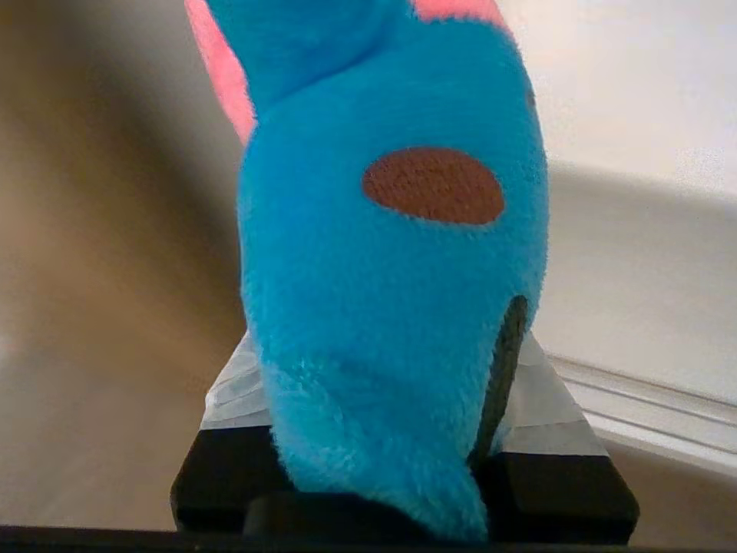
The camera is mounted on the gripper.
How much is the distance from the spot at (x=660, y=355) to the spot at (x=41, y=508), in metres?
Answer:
~1.043 metres
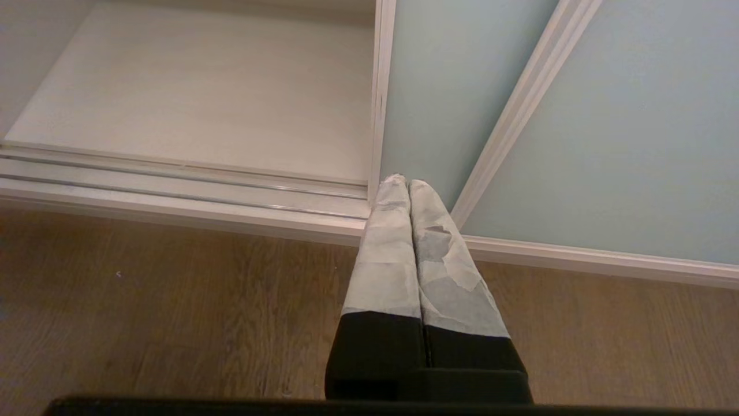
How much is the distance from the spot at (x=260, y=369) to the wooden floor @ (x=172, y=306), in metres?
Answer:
~0.196 metres
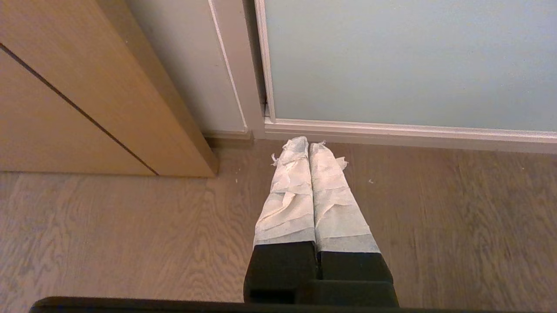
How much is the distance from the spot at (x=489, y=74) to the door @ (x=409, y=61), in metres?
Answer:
~0.163 metres
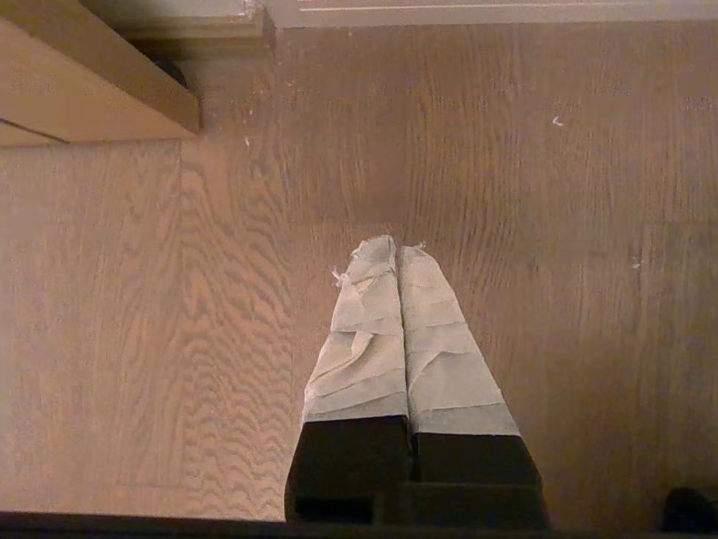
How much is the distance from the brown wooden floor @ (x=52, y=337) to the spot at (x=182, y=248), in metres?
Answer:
~0.193 metres
